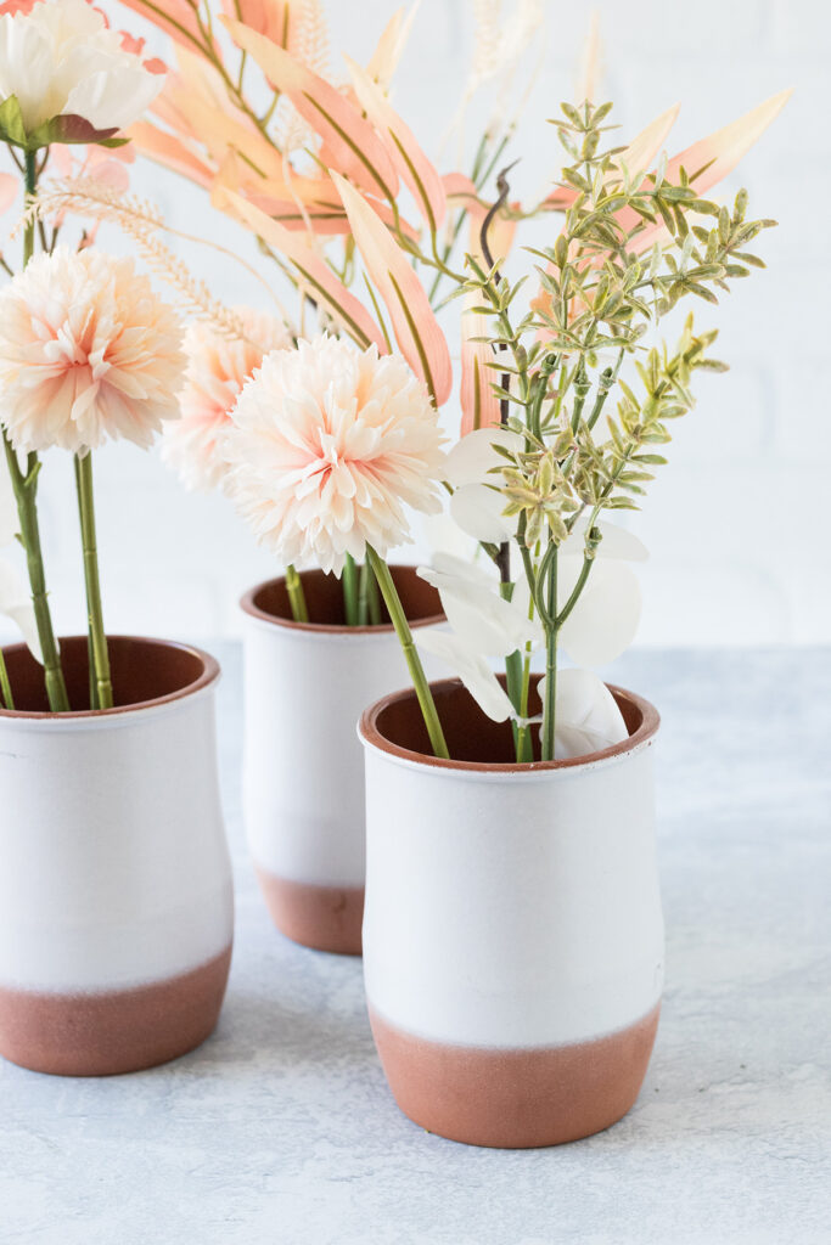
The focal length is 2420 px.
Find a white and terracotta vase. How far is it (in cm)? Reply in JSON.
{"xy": [510, 924], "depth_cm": 69.2}
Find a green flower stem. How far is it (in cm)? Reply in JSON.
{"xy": [93, 584], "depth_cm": 75.7}
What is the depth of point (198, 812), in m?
0.77
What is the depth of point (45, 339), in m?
0.69
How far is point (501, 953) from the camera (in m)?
0.69
